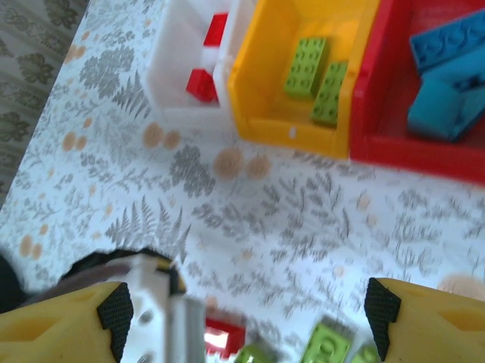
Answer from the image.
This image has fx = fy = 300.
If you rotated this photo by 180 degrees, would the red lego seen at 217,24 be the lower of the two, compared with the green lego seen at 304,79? yes
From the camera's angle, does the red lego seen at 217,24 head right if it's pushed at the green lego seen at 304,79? yes
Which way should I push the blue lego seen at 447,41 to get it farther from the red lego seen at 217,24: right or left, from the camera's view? right
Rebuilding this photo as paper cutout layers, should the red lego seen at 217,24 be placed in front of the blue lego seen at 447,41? no
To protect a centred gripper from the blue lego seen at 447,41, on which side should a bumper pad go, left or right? right
